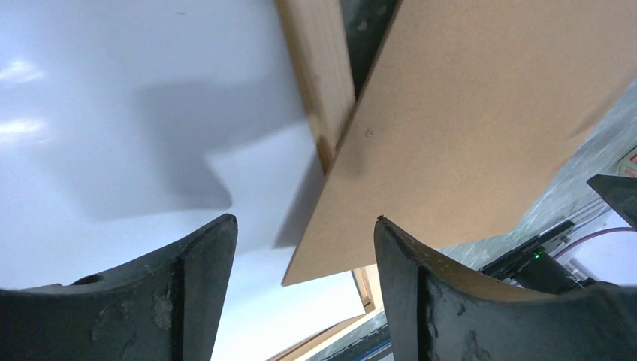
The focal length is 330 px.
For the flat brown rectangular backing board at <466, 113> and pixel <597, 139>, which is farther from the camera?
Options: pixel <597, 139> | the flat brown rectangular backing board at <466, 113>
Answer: pixel <597, 139>
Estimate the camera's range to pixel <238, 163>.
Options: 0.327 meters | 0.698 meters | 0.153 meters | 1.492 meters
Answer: 0.153 meters
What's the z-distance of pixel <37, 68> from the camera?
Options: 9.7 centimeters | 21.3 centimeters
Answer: 9.7 centimeters
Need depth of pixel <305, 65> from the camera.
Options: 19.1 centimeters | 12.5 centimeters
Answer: 12.5 centimeters
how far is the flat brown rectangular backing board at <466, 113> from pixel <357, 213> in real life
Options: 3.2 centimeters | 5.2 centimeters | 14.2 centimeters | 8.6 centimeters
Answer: 8.6 centimeters
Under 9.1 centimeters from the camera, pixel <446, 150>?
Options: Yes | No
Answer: No
